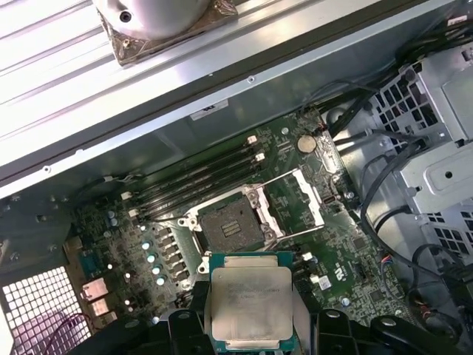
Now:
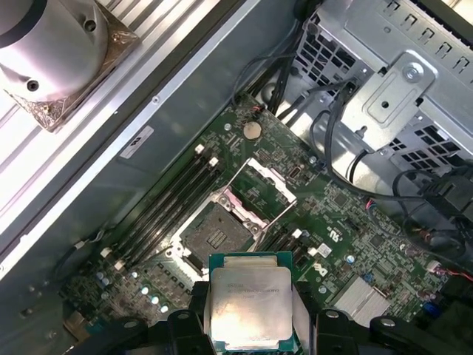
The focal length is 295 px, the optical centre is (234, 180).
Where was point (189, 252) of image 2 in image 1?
[200, 229]
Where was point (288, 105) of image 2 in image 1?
[348, 135]
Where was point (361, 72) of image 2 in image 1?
[437, 135]
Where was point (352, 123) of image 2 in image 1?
[410, 178]
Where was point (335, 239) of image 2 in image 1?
[339, 278]
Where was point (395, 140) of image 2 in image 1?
[438, 211]
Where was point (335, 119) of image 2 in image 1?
[393, 167]
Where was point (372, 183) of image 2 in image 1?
[394, 241]
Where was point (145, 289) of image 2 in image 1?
[146, 245]
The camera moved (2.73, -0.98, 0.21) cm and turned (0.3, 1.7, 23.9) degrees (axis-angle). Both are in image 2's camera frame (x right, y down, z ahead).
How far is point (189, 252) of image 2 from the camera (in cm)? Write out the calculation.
Same point in image 1: (200, 229)
Lens distortion: small
Corrected for the turn = (200, 229) rotated by (-0.3, -1.7, -23.9) degrees = (215, 242)
Disparity in x = 215 - 189 = 26 px
Pixels from centre = 215 - 234 = -19 px
Depth = (focal length · move right - pixels from centre · move ahead) / disparity = (295 · 2.73 - (-19) · 0.21) / 26 = (805.35 - (-3.99)) / 26 = 809.34 / 26 = 31.1 cm
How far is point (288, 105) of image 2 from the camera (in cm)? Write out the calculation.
Same point in image 1: (348, 135)
Lens distortion: small
Corrected for the turn = (348, 135) rotated by (-0.3, -1.7, -23.9) degrees = (311, 97)
Disparity in x = 311 - 288 = 23 px
Pixels from centre = 311 - 234 = 77 px
Depth = (focal length · move right - pixels from centre · move ahead) / disparity = (295 · 2.73 - 77 · 0.21) / 23 = (805.35 - 16.17) / 23 = 789.18 / 23 = 34.3 cm
